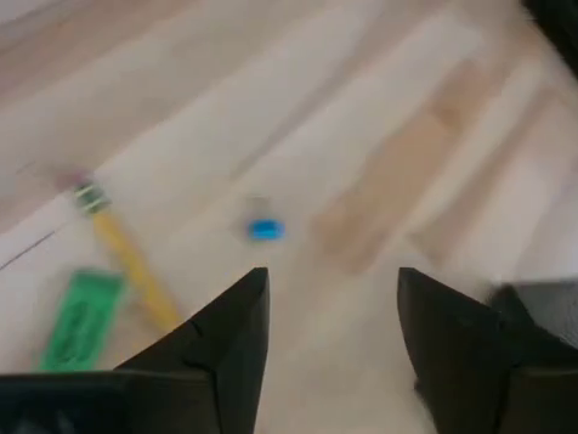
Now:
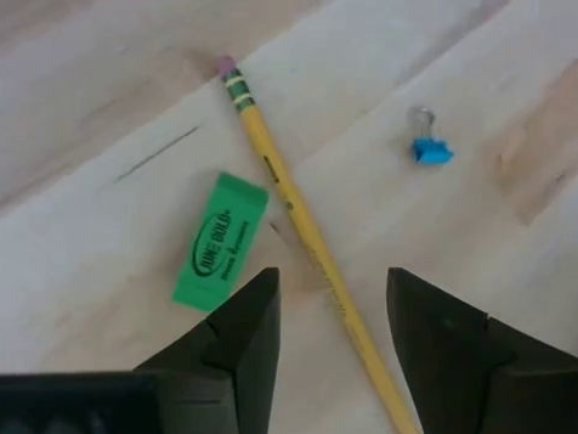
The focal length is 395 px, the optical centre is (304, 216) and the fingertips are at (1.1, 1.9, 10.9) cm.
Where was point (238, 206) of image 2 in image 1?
[95, 297]
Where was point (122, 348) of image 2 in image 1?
out of view
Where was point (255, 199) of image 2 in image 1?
[111, 289]
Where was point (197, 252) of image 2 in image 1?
[56, 342]
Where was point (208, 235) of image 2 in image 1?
[65, 327]
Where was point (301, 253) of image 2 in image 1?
[157, 328]
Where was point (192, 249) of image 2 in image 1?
[51, 341]
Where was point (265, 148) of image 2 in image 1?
[119, 243]
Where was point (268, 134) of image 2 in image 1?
[123, 230]
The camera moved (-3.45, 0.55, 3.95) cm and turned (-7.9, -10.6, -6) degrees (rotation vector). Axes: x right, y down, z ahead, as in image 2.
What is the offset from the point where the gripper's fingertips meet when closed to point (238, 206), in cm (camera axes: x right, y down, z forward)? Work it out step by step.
In image 1: (95, 297)
Lens distortion: small
With the camera's turn undone = (95, 297) rotated by (7.9, 10.6, 6) degrees = (179, 221)
Shift in x = 179 − 238 = -59 px
Pixels from centre = 179 − 304 = -125 px
Depth = (focal length × move right − pixels from centre × move ahead) ÷ shift = (395 × (-3.45) − (-125) × 3.95) ÷ (-59) = (-1362.75 − (-493.75)) ÷ (-59) = -869 ÷ (-59) = 14.7 cm
Right of the camera = (x − centre x) × depth ÷ focal length = (238 − 304) × 14.7 ÷ 395 = -2.5 cm
Down from the camera = (y − centre y) × depth ÷ focal length = (206 − 216) × 14.7 ÷ 395 = -0.4 cm
From the fingertips = (right, down, depth) − fingertips = (-2.5, -0.4, 14.7) − (1.1, 1.9, 10.9) = (-3.6, -2.3, 3.8) cm
Between the fingers? no
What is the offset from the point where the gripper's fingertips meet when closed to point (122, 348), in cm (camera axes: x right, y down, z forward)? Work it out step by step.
In image 1: out of view, so can't triangulate
Depth by eye ≈ 13.1 cm
Right of the camera = (x − centre x) × depth ÷ focal length = (122 − 304) × 13.1 ÷ 395 = -6.0 cm
Down from the camera = (y − centre y) × depth ÷ focal length = (348 − 216) × 13.1 ÷ 395 = 4.4 cm
From the fingertips = (right, down, depth) − fingertips = (-6.0, 4.4, 13.1) − (1.1, 1.9, 10.9) = (-7.1, 2.5, 2.2) cm
Between the fingers? no
